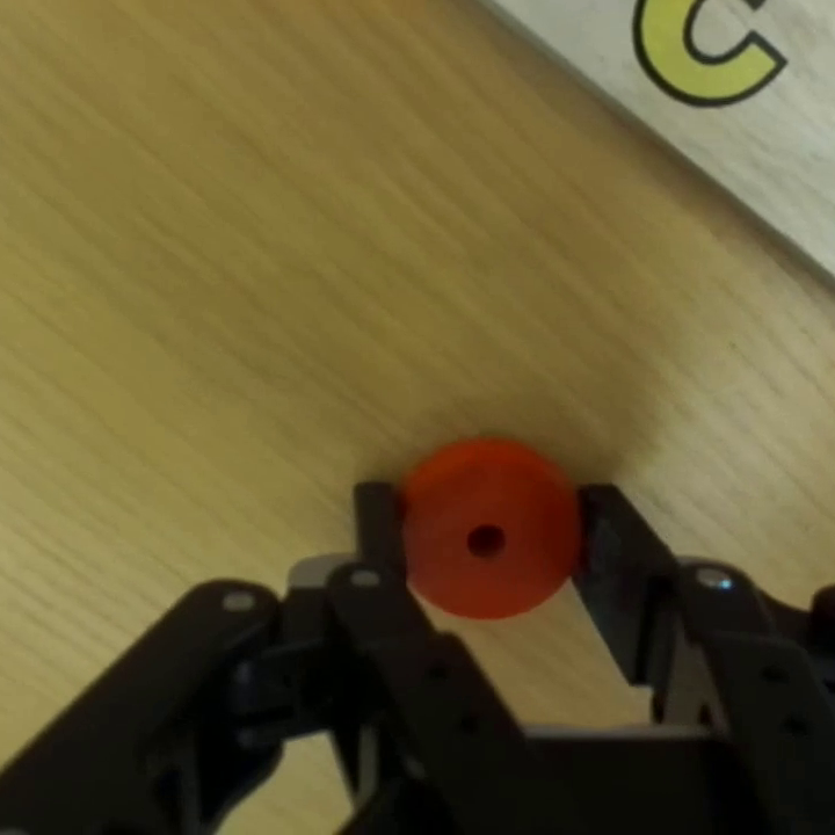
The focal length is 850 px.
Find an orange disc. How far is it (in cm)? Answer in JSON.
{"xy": [488, 494], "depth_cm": 15.7}
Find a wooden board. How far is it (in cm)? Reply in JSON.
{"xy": [782, 85], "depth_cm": 13.0}
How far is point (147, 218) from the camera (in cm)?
15.3
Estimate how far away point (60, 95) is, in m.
0.15
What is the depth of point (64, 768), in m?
0.09
